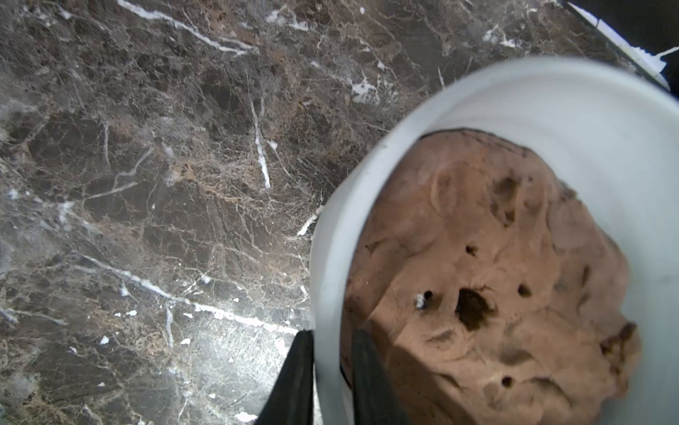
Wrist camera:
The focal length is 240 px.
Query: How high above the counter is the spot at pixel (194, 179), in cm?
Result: 0.0 centimeters.
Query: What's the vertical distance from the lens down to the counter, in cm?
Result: 24.4 centimeters.
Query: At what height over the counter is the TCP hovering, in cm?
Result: 14.8 centimeters.
